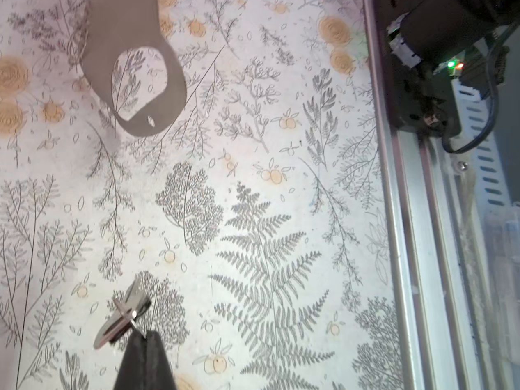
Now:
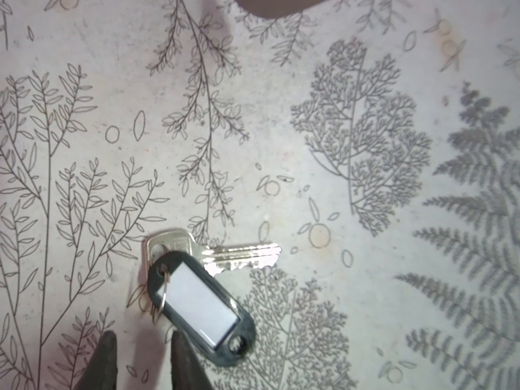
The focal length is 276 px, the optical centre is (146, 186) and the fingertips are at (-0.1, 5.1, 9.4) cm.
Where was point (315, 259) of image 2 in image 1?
[168, 268]
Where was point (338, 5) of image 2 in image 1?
[178, 146]
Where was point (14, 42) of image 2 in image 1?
[21, 164]
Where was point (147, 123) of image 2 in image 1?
[85, 202]
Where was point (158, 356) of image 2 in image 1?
[86, 320]
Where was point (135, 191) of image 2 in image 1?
[77, 235]
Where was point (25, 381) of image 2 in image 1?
[15, 336]
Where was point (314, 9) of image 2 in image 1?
[166, 148]
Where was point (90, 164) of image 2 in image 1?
[55, 222]
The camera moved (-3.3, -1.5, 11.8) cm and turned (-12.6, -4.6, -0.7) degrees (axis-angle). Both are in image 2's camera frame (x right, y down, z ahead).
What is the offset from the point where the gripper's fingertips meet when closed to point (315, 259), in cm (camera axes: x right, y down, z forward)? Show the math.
In image 1: (168, 268)
Lens distortion: small
With the camera's turn undone = (168, 268) rotated by (12.6, 4.6, 0.7) degrees = (189, 206)
Parallax in x = 189 − 315 = -126 px
Pixels from centre = 189 − 146 = 43 px
Depth = (focal length × move right − pixels from centre × move ahead) / parallax = (276 × (-3.3) − 43 × 11.8) / (-126) = (-910.8 − 507.4) / (-126) = -1418.2 / (-126) = 11.3 cm
Right of the camera ≈ 7.0 cm
Down from the camera ≈ 2.8 cm
From the fingertips = (right, down, depth) − fingertips = (7.0, 2.8, 11.3) − (-0.1, 5.1, 9.4) = (7.1, -2.3, 1.9) cm
Between the fingers? no
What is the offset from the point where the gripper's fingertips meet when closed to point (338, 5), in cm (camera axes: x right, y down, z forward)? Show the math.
In image 1: (178, 146)
Lens distortion: small
With the camera's turn undone = (178, 146) rotated by (12.6, 4.6, 0.7) degrees = (204, 80)
Parallax in x = 204 − 338 = -134 px
Pixels from centre = 204 − 146 = 58 px
Depth = (focal length × move right − pixels from centre × move ahead) / parallax = (276 × (-3.3) − 58 × 11.8) / (-134) = (-910.8 − 684.4) / (-134) = -1595.2 / (-134) = 11.9 cm
Right of the camera ≈ 8.3 cm
Down from the camera ≈ -7.4 cm
From the fingertips = (right, down, depth) − fingertips = (8.3, -7.4, 11.9) − (-0.1, 5.1, 9.4) = (8.4, -12.5, 2.5) cm
Between the fingers? no
